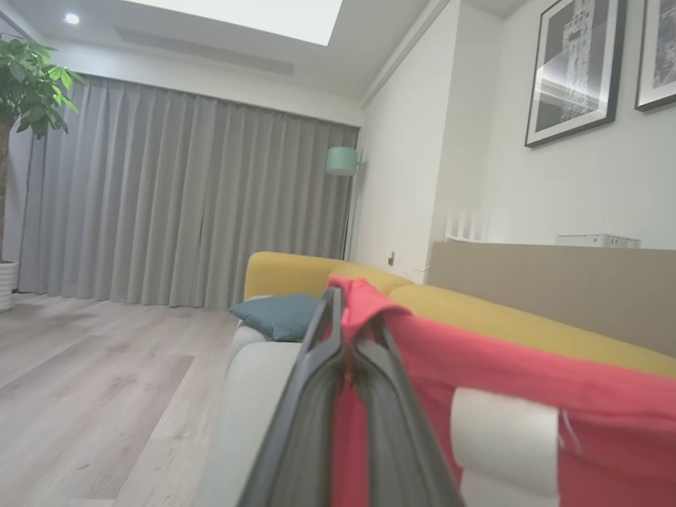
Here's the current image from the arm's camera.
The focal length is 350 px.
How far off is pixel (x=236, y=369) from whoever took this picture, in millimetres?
approx. 1175 millimetres
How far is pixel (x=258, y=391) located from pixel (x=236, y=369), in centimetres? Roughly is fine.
approx. 23 centimetres
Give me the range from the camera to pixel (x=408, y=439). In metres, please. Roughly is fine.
approx. 0.06 metres
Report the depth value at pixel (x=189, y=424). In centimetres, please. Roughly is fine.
approx. 138 centimetres
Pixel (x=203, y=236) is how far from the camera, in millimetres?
approx. 3503 millimetres
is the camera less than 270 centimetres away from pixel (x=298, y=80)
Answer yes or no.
no
